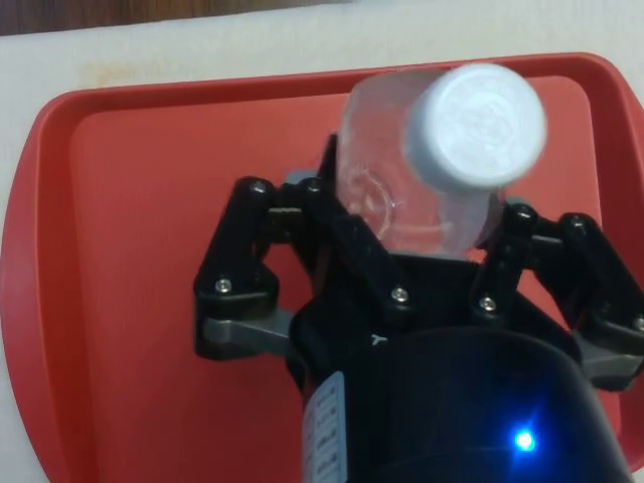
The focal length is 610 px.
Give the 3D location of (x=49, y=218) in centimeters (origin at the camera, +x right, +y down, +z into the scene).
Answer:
(-15.6, -1.9, 35.1)

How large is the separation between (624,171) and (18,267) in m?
0.355

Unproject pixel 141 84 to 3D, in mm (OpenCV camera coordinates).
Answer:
(-110, -102, 372)

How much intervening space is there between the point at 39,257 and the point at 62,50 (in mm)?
127

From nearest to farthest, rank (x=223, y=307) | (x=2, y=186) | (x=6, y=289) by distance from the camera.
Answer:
1. (x=223, y=307)
2. (x=6, y=289)
3. (x=2, y=186)

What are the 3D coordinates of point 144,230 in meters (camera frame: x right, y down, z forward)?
(-0.109, -0.013, 0.371)

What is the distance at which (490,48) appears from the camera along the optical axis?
0.386 metres

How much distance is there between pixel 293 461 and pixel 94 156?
0.220 meters

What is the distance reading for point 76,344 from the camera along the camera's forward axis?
360 mm

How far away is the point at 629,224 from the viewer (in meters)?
0.370

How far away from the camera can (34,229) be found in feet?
1.126

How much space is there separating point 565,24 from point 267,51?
18.8cm

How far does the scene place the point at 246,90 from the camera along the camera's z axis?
36.9 centimetres

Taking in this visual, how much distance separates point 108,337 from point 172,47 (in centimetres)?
18.0

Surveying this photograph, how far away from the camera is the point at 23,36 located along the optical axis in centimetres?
37.3

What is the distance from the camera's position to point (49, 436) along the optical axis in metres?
0.343

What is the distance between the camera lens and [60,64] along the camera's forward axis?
0.371 meters

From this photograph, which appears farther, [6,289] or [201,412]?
[201,412]

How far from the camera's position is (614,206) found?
37.8 cm

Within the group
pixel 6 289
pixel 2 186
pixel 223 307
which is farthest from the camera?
pixel 2 186

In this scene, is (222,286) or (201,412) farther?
(201,412)

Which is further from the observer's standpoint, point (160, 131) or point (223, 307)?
point (160, 131)

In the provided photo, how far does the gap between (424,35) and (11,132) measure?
0.844ft
